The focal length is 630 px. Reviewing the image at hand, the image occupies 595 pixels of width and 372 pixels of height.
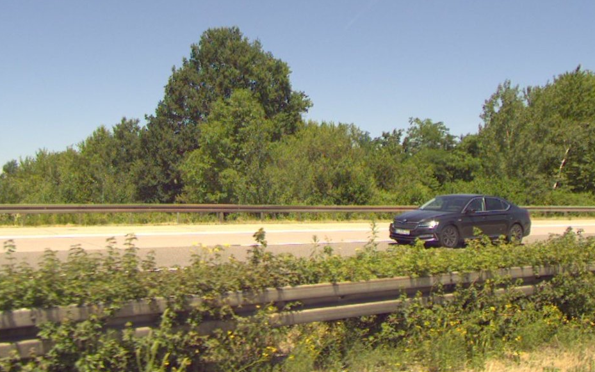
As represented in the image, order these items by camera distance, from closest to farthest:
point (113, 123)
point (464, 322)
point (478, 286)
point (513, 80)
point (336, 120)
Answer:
1. point (464, 322)
2. point (478, 286)
3. point (513, 80)
4. point (336, 120)
5. point (113, 123)

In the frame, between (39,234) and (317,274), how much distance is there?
43.2ft

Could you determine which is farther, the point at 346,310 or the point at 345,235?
the point at 345,235

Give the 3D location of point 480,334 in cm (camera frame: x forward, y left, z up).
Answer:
(599, -164, -130)

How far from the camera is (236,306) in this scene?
15.2 ft

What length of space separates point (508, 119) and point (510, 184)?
924cm

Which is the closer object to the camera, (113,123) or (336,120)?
(336,120)

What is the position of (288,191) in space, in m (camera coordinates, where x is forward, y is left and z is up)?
(33.94, 0.57, -0.25)

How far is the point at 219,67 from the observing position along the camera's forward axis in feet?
198

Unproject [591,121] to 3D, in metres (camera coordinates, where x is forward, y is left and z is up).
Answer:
(54.00, -23.40, 5.02)

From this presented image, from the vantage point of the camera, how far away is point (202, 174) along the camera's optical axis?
146 ft

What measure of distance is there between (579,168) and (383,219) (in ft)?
105

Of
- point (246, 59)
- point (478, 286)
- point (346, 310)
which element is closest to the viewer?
point (346, 310)

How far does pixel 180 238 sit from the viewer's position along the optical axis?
1662 cm

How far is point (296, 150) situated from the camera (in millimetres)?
46898

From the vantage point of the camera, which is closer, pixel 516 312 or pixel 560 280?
pixel 516 312

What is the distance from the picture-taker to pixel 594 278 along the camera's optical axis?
7.35 m

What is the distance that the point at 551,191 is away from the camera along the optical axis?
50.2 metres

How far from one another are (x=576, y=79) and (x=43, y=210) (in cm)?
5136

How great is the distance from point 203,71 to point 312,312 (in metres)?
55.9

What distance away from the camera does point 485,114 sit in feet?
158

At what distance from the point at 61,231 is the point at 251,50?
149ft

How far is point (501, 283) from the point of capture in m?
6.52
